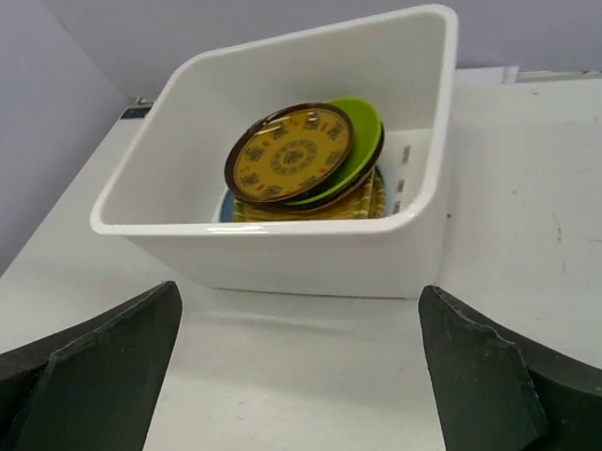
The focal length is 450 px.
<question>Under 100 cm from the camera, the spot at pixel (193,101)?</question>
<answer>yes</answer>
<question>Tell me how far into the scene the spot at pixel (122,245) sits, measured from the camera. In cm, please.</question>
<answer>68.9 cm</answer>
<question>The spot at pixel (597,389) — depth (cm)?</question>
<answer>6.6 cm</answer>
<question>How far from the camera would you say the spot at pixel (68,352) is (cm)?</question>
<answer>8.9 cm</answer>
